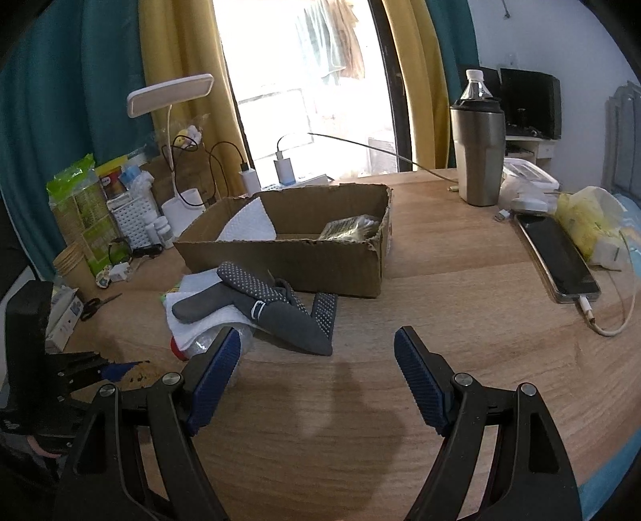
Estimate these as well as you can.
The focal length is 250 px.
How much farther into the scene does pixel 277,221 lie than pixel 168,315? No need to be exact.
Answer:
Around 170 millimeters
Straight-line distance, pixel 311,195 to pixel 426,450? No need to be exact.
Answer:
Around 304 millimeters
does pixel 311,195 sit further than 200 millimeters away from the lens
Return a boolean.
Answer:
True
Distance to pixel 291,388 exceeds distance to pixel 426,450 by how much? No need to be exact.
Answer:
Around 62 millimeters
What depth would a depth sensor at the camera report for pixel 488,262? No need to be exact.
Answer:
Around 229 millimeters
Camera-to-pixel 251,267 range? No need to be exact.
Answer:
Around 258 millimeters
